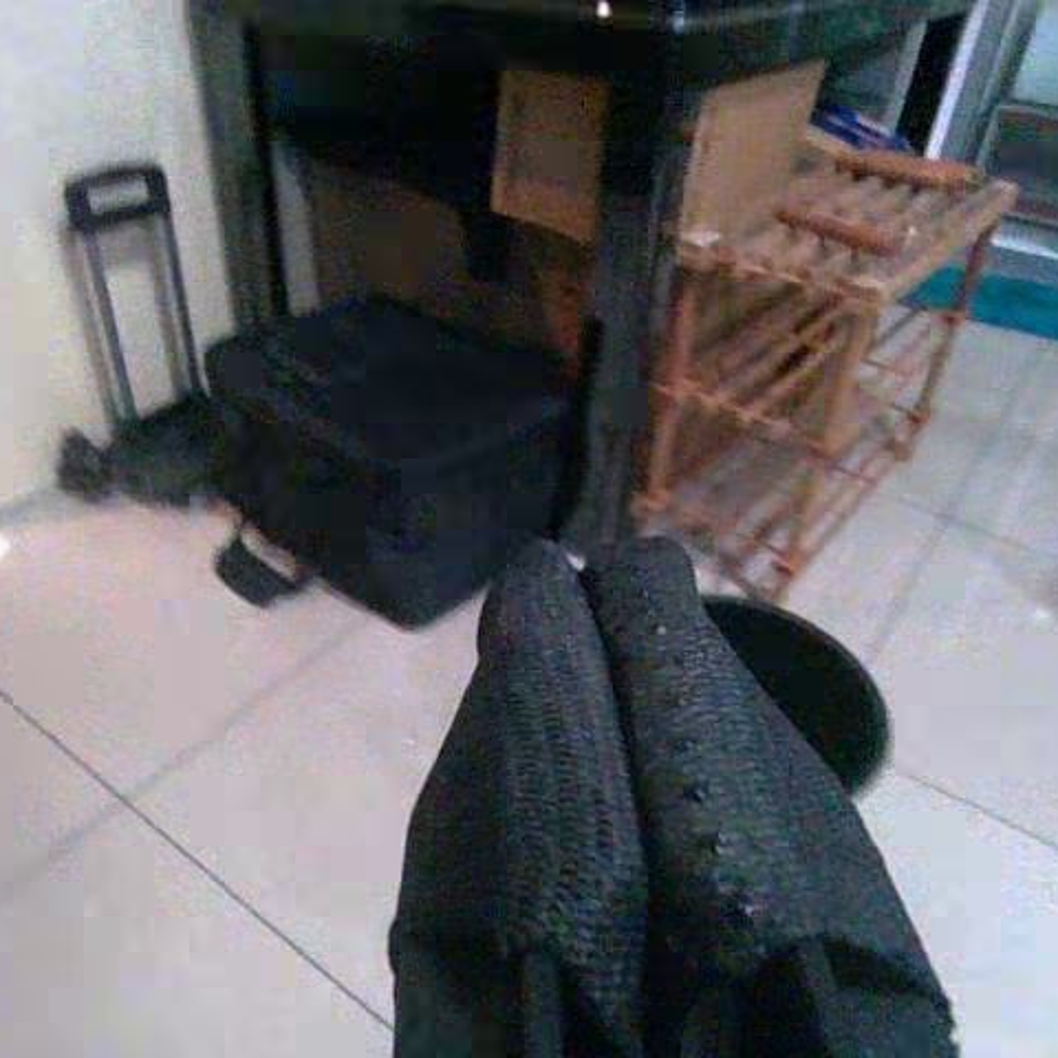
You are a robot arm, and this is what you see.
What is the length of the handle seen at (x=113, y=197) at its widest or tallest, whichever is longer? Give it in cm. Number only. 13.7
